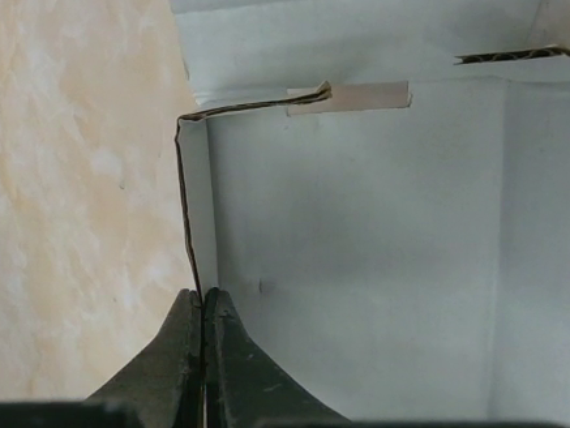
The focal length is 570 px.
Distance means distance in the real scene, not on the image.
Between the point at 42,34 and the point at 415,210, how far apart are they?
0.678 feet

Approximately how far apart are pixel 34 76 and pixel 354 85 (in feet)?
0.643

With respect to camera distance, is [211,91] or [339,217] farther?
[339,217]

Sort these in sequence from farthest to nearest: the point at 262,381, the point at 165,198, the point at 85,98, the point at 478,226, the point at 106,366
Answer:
1. the point at 106,366
2. the point at 85,98
3. the point at 165,198
4. the point at 478,226
5. the point at 262,381

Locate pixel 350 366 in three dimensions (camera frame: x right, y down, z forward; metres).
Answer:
(0.020, 0.049, 0.185)

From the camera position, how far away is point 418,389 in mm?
181

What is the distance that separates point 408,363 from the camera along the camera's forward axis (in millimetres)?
180

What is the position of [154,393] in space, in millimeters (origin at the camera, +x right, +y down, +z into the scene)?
(-19, 26, 80)

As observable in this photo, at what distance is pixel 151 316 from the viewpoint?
0.262 metres

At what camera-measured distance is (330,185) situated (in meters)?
0.171

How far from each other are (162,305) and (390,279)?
120 millimetres

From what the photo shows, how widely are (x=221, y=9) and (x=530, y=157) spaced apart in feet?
0.277

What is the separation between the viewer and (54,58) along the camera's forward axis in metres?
0.267

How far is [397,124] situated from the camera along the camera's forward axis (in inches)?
6.41

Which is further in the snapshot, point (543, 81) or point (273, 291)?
point (273, 291)

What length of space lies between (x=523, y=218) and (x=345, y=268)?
0.169 ft

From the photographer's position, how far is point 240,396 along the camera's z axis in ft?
0.262

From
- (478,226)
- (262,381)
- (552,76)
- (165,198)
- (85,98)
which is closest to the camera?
(262,381)

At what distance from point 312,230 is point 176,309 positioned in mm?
61

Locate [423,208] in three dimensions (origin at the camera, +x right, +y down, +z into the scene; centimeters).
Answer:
(3.9, -0.2, 16.8)

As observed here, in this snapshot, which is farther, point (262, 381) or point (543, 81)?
point (543, 81)

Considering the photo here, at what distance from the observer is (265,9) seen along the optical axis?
0.461 ft

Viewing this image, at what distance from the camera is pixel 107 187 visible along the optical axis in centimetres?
26.1
